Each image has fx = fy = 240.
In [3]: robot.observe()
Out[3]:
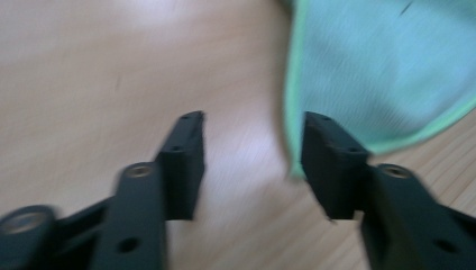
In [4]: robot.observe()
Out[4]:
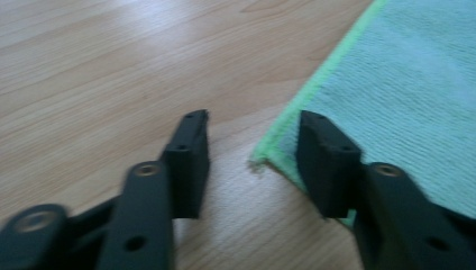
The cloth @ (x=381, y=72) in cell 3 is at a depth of sixteen centimetres.
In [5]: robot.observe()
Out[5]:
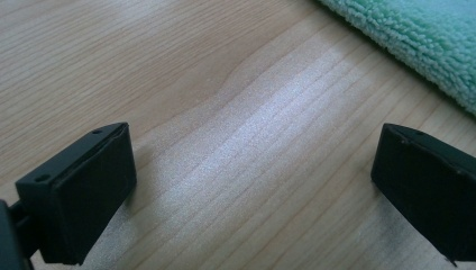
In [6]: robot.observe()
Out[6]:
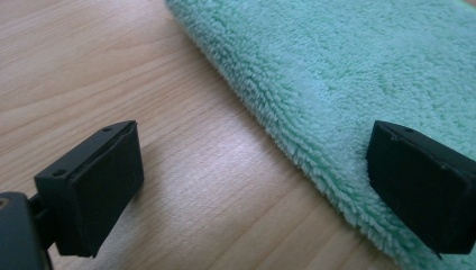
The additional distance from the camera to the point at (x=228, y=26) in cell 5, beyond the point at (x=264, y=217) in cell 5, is three centimetres.
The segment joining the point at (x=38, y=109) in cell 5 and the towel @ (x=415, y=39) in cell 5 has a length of seventeen centimetres.
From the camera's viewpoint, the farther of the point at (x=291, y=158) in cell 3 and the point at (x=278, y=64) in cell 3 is the point at (x=278, y=64) in cell 3.
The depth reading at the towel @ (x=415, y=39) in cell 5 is eleven centimetres.
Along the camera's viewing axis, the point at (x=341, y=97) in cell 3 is fifteen centimetres out.
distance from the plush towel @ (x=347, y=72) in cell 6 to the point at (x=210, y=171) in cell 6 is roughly seven centimetres
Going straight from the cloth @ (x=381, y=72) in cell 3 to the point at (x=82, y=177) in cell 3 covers eighteen centimetres.
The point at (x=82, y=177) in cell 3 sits eleven centimetres from the camera.
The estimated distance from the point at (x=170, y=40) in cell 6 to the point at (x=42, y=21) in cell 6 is seven centimetres.
